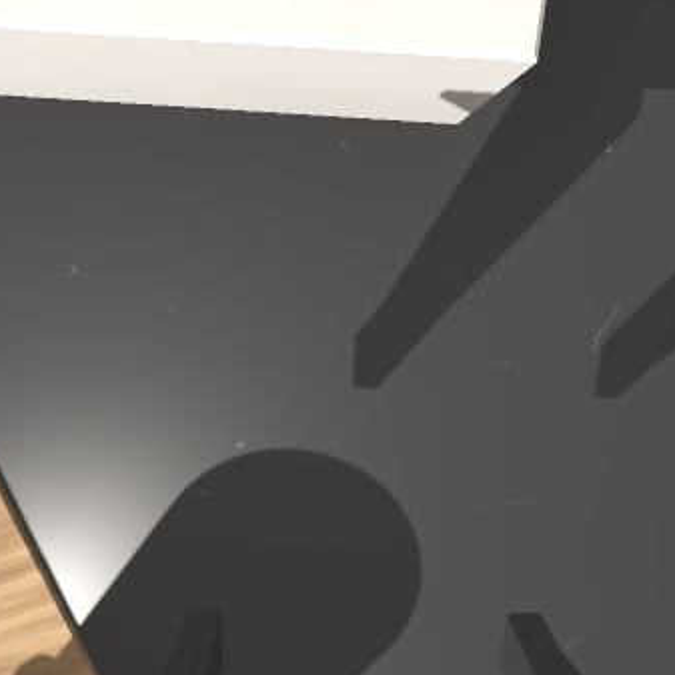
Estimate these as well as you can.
- Between the spot at [493, 457] and the spot at [457, 557], what's the distance? Report lengths in metres. Return JSON.
- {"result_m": 0.029}
- Please tell me the depth of the spot at [667, 445] as seen from the camera. Report lengths in metres. Return JSON.
- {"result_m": 0.154}
- Tell me the distance from the viewpoint to the spot at [501, 155]. Report lengths in metres. Return JSON.
- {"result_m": 0.141}
- What's the as-the-crow-flies distance from the spot at [501, 155] to the spot at [551, 241]? Report lengths in metres. Return JSON.
- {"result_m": 0.022}
- What distance separates the spot at [457, 557] from the camera? Report lengths in metres. Return JSON.
- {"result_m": 0.158}
- How far into the scene is the spot at [323, 585], counting from the camera? Report lengths in metres. Return JSON.
- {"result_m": 0.159}
